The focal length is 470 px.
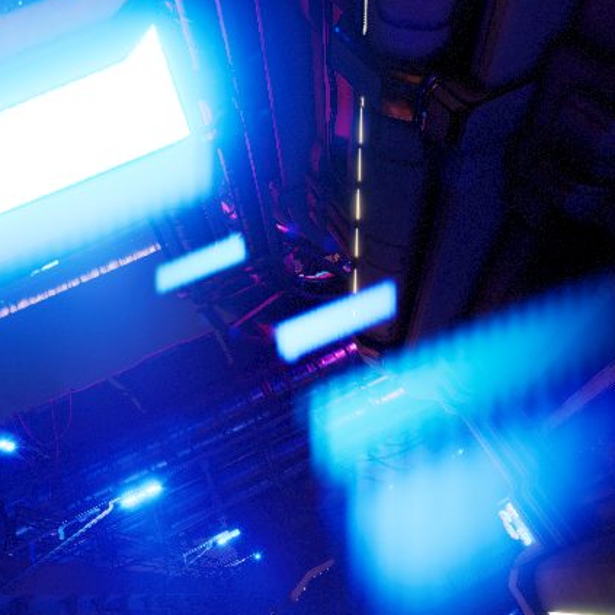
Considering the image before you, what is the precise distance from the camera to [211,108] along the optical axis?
26.4 ft

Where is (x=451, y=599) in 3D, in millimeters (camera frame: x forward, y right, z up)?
(28434, 8020, -16658)

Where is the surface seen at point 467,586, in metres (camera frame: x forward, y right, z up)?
(27.33, 8.57, -15.25)

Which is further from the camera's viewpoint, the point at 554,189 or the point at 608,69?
the point at 554,189

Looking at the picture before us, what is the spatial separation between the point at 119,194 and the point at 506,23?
11.0 ft

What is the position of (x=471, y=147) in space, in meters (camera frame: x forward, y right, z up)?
(3.90, 1.31, 1.31)

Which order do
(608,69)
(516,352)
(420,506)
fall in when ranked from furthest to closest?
(420,506) > (516,352) > (608,69)

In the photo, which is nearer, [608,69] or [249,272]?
[608,69]

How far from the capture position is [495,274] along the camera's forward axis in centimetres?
597

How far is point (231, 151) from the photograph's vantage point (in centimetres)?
886

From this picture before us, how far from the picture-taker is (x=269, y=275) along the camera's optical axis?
1196cm

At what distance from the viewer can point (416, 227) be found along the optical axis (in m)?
5.55

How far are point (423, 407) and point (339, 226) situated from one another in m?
12.7

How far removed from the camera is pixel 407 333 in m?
7.23

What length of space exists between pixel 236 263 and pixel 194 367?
9393mm

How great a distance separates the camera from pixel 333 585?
27436 mm

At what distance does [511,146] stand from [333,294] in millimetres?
10426

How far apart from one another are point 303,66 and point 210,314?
6424 millimetres

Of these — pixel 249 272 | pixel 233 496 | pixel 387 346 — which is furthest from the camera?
pixel 233 496

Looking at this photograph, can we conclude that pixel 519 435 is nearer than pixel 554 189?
No

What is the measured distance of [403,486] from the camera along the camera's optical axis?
29.4m

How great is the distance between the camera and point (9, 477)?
1891 cm

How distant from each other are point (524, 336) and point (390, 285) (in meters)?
1.77
